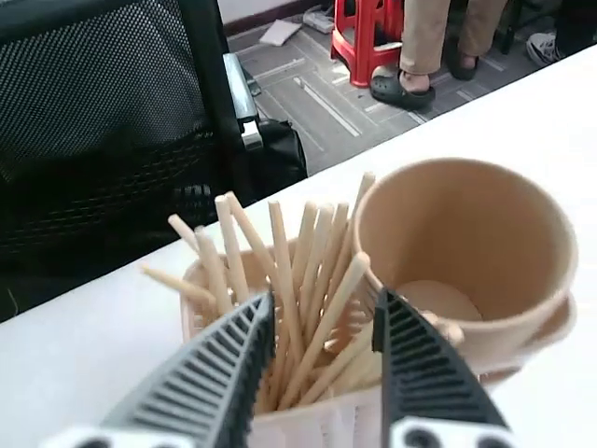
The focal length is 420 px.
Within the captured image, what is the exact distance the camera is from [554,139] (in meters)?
0.435

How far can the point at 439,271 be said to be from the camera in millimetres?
220

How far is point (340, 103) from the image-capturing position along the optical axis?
5.517ft

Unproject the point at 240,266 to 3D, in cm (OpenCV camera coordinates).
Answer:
(-2.7, 1.9, 19.2)

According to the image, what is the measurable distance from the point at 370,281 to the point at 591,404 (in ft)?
0.782

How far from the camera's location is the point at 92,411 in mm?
312

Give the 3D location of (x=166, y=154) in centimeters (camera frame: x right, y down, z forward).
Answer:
(-19.6, -10.4, 62.5)

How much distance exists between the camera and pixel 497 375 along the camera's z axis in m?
0.188

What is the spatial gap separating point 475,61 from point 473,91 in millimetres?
136

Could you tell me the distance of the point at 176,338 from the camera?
0.341 m

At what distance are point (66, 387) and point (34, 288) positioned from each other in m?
0.476

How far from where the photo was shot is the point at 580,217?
37.5cm

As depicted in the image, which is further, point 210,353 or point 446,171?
point 446,171

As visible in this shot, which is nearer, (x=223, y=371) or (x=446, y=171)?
(x=223, y=371)

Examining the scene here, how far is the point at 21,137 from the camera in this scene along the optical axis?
52.5 centimetres

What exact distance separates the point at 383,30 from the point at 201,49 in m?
1.465

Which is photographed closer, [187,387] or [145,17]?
[187,387]

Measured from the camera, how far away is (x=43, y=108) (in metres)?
0.497

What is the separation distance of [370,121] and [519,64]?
2.399ft

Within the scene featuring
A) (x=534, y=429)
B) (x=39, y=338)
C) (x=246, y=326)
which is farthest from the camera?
(x=39, y=338)

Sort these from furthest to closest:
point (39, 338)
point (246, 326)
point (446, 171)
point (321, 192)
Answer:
point (321, 192), point (39, 338), point (446, 171), point (246, 326)

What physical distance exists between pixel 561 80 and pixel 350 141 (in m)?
1.058

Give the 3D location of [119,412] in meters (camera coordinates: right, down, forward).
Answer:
(-0.034, 0.036, 0.080)
